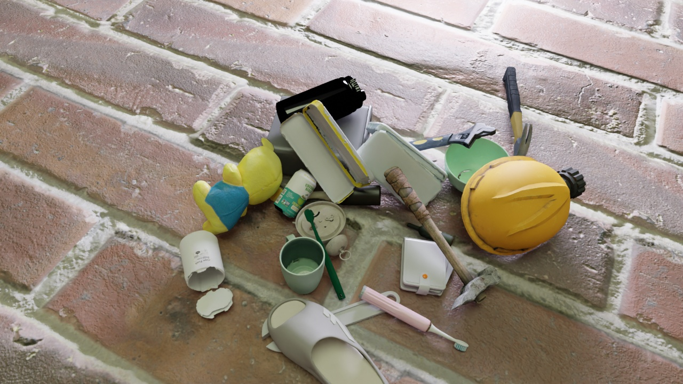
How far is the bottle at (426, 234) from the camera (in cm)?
104.5
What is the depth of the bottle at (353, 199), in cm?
108.7
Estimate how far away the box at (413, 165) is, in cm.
107.1
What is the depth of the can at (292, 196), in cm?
105.9
